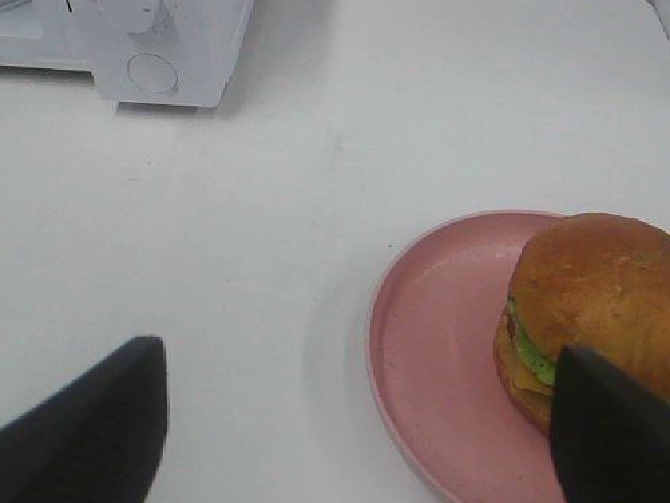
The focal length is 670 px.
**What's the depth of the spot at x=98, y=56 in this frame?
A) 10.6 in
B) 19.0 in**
B

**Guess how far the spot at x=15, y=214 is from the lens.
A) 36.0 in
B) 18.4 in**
B

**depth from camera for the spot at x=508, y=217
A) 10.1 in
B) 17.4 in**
B

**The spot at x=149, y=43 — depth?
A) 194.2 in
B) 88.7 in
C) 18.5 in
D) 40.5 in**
C

